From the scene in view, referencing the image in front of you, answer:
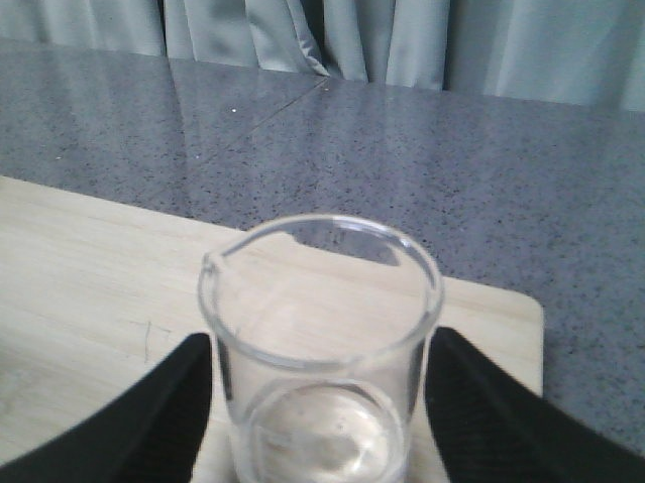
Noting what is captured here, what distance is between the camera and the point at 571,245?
253 millimetres

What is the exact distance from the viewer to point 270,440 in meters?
0.112

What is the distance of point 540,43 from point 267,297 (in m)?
0.391

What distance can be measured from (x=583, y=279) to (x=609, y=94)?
0.961 ft

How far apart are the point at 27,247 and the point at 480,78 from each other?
41.2 centimetres

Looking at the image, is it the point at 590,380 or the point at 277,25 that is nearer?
the point at 590,380

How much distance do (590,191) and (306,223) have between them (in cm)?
25.1

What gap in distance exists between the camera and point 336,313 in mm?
175

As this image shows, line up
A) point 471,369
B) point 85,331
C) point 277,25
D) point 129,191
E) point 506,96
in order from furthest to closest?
1. point 277,25
2. point 506,96
3. point 129,191
4. point 85,331
5. point 471,369

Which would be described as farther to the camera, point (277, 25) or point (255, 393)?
point (277, 25)

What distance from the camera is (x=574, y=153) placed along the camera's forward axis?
1.166 feet

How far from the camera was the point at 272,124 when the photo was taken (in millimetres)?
397

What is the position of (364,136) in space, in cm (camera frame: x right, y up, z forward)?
(3.3, 8.1, 37.8)

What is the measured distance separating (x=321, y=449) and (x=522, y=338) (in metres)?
0.091

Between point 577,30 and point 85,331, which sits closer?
point 85,331

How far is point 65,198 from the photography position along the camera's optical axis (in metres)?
0.249

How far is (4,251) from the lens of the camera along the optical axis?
0.210 meters

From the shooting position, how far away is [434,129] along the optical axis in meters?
0.391

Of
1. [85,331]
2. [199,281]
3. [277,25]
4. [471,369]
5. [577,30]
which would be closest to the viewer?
[471,369]

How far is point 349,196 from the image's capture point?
11.65 inches

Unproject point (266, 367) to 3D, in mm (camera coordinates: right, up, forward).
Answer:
(-10, -23, 89)

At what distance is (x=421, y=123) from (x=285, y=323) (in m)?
0.282

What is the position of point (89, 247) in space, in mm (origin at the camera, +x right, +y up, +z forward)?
(-100, -3, 215)
